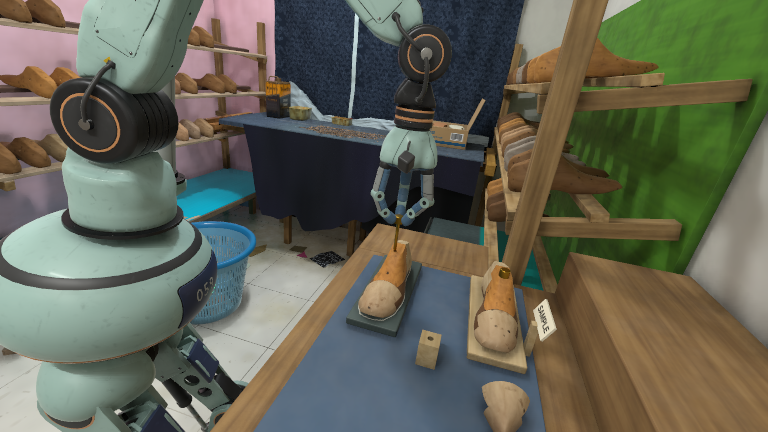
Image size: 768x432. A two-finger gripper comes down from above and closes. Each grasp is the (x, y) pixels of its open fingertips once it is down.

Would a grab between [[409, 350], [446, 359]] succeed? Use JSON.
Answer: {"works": true}

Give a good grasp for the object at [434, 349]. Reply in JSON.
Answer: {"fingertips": [[410, 350], [444, 360]]}

